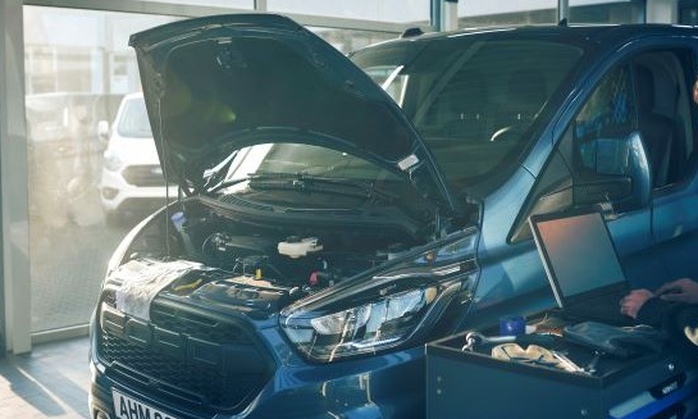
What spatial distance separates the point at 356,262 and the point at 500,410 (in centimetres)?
86

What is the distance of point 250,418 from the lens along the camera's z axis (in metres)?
2.97

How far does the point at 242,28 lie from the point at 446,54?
145 centimetres

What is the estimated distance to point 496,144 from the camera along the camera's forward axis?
3747mm

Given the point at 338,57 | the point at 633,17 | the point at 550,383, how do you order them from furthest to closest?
1. the point at 633,17
2. the point at 338,57
3. the point at 550,383

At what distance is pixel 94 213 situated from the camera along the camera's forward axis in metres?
7.10

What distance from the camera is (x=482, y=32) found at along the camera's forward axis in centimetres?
442

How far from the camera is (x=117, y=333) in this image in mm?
3557

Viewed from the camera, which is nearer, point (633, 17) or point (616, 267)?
point (616, 267)

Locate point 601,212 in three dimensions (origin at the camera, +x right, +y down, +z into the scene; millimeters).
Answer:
(857, 9, 3308)

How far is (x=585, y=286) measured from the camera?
3.14 m

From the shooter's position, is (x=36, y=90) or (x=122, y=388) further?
(x=36, y=90)

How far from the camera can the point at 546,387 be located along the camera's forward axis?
253cm

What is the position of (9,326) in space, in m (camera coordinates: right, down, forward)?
(-2.22, 0.76, 6.48)

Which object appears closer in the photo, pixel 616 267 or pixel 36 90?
pixel 616 267

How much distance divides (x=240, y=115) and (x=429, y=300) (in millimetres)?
1104

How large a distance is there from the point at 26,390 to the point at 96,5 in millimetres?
2632

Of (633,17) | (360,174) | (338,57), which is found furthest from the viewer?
(633,17)

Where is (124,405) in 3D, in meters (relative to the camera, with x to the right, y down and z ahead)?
(-0.78, 0.68, 3.44)

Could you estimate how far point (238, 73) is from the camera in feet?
11.5

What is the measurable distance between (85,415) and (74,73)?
102 inches

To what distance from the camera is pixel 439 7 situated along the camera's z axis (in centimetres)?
943

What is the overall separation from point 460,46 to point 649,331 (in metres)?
1.89
